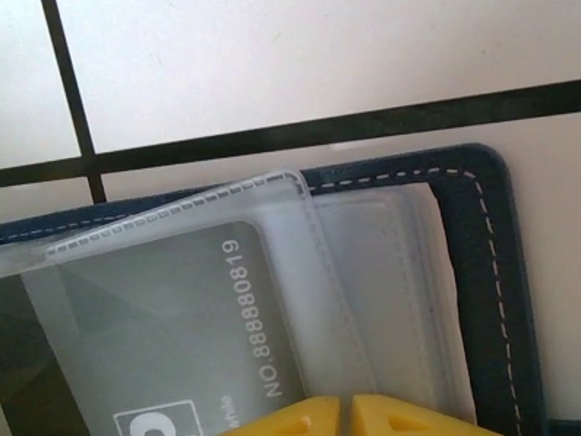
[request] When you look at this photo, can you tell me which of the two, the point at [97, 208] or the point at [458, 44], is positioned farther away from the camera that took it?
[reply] point at [97, 208]
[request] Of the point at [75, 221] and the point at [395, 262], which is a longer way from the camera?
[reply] point at [75, 221]
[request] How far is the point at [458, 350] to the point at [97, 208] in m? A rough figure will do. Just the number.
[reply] 0.07
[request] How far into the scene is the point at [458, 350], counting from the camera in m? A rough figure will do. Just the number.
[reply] 0.08
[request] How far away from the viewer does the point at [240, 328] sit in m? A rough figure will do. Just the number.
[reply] 0.09
